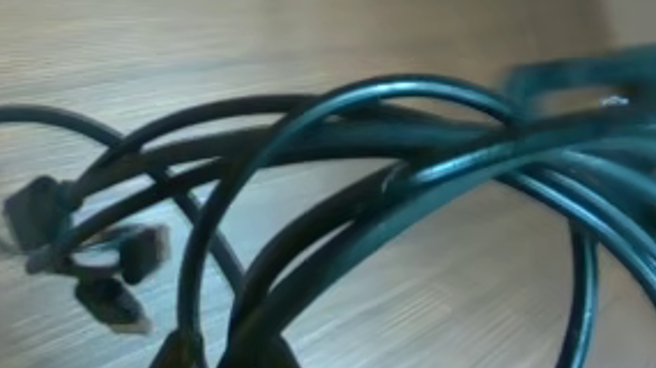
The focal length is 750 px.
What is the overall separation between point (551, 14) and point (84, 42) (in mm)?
562

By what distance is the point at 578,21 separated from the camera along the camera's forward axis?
83.5 cm

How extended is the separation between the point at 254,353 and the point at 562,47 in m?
0.767

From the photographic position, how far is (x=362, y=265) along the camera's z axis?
508 millimetres

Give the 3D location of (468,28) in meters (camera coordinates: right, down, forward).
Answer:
(0.118, -0.134, 0.649)

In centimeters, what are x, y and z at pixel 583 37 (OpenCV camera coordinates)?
(27.4, -16.1, 84.0)

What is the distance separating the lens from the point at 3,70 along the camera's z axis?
323 mm

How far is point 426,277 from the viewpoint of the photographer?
0.564 metres

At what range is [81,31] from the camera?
1.167ft

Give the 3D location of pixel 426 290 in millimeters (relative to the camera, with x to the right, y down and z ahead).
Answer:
(69, 75, 562)

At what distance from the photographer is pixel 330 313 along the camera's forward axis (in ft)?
1.568

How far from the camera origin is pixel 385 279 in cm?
52.5

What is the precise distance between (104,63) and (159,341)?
0.470 feet

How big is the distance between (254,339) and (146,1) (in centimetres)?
33.2

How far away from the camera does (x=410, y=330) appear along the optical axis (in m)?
0.542

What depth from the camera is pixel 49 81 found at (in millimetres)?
340
